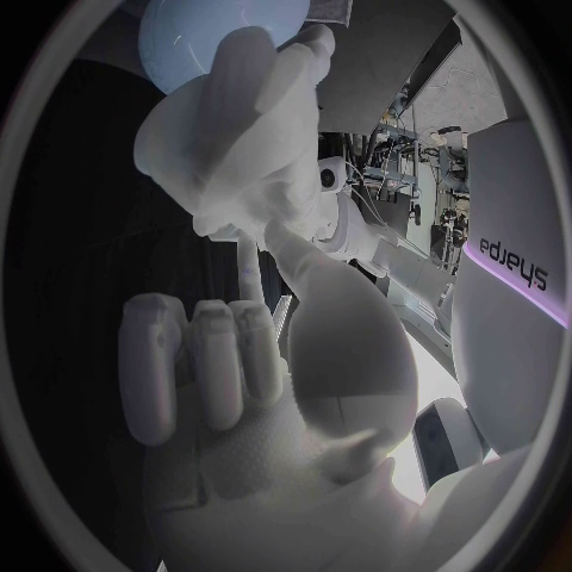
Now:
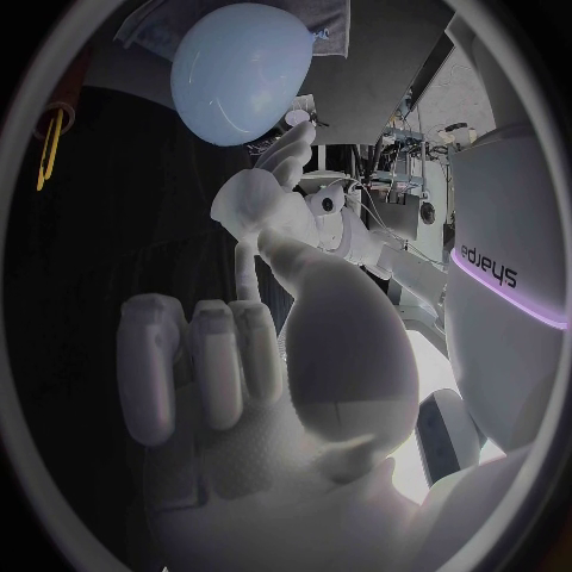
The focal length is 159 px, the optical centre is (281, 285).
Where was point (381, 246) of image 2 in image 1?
[378, 239]
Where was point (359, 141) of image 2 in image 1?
[354, 129]
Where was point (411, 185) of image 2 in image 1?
[403, 183]
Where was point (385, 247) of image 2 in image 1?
[382, 241]
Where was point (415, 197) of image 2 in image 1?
[406, 196]
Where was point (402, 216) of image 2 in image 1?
[392, 214]
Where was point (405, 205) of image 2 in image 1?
[396, 203]
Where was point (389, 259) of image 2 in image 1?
[385, 254]
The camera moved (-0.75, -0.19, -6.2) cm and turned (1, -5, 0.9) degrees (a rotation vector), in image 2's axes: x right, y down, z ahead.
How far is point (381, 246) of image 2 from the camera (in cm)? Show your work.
Match in image 1: (378, 239)
Lens distortion: too large to triangulate
Estimated depth: about 42.4 cm
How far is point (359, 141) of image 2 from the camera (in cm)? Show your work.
Match in image 1: (354, 129)
Lens distortion: too large to triangulate
Estimated depth: about 52.2 cm
